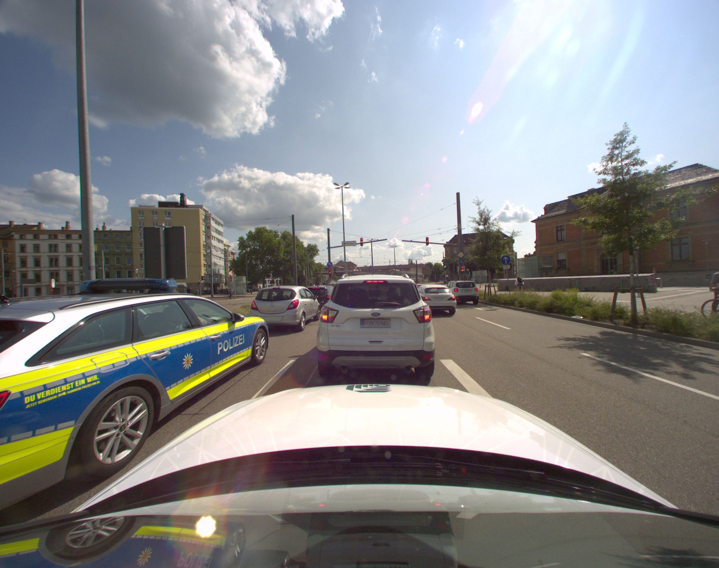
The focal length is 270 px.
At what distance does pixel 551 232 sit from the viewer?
4328cm

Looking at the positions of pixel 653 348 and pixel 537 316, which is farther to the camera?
pixel 537 316

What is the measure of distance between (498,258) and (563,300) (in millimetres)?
8407

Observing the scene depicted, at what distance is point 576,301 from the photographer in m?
11.4

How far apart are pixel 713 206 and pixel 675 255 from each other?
821 centimetres

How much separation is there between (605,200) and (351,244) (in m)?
21.1

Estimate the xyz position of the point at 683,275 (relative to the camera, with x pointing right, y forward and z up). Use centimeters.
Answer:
(3033, 2556, 66)

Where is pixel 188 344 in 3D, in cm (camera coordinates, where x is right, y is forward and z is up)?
(-213, 325, -74)

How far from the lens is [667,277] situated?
86.6 feet

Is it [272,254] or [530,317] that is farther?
[272,254]

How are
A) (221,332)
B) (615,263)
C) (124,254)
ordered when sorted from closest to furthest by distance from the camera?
1. (221,332)
2. (615,263)
3. (124,254)

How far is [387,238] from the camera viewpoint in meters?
30.8

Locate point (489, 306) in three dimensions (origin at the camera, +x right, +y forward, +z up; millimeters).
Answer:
(7595, 16394, -1462)

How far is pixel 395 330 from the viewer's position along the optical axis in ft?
12.1

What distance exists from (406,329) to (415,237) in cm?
2792

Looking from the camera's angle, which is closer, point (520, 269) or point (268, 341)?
point (268, 341)

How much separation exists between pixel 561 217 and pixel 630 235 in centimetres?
4117

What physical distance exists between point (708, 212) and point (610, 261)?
9.43 meters

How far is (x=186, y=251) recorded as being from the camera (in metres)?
8.26

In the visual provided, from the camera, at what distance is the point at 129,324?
2.66 meters

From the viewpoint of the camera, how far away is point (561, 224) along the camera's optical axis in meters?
41.8

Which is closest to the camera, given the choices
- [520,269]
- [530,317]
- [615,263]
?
[530,317]

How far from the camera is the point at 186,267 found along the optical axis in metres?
8.19
